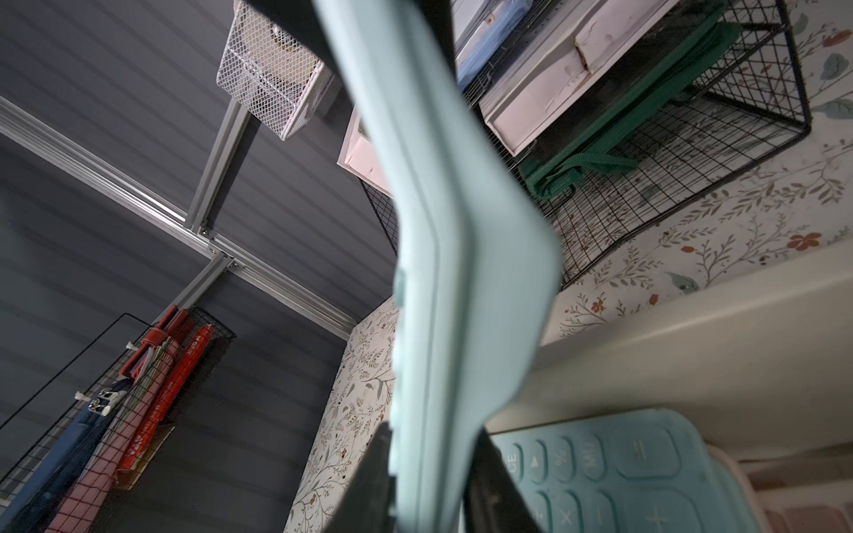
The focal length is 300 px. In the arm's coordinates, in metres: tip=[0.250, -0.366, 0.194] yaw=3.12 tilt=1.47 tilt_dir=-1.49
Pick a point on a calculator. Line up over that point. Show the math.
Calculator: pixel (623, 472)
Where the gripper would land: (566, 508)
Offset right in the picture ≈ 0.028 m
Offset up in the picture ≈ 0.005 m
Picture right, in the arm's axes = (cos(yaw), sin(yaw)) = (cos(3.12), sin(3.12)) = (-1.000, 0.022)
Picture up, in the arm's axes = (-sin(yaw), cos(yaw)) = (-0.022, -1.000)
Move = offset right · picture right + offset up · picture up = 0.028 · (-1.000, 0.022) + 0.005 · (-0.022, -1.000) = (-0.028, -0.004) m
New position = tip + move = (0.250, -0.366) + (-0.028, -0.004) = (0.222, -0.370) m
Length of the move = √((-0.028)² + (-0.004)²) = 0.028 m
Lined up before moving (within 0.02 m)? 0.028 ≥ 0.02, so no
